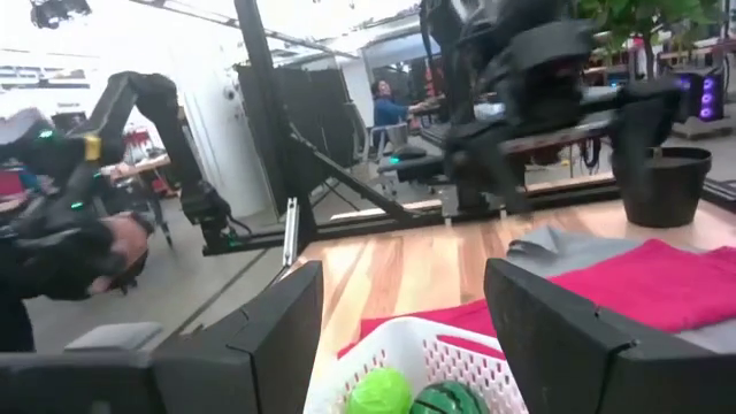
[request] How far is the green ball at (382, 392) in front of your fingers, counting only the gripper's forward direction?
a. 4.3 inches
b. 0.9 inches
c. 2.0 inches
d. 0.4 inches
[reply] a. 4.3 inches
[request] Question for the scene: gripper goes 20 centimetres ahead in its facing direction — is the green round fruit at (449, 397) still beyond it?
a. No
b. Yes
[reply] a. No
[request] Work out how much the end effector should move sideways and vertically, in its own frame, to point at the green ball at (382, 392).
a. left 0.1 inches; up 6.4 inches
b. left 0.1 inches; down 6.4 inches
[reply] b. left 0.1 inches; down 6.4 inches
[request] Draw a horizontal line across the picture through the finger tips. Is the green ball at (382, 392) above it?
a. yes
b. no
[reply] b. no
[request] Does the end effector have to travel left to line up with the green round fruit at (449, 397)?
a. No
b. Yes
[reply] a. No
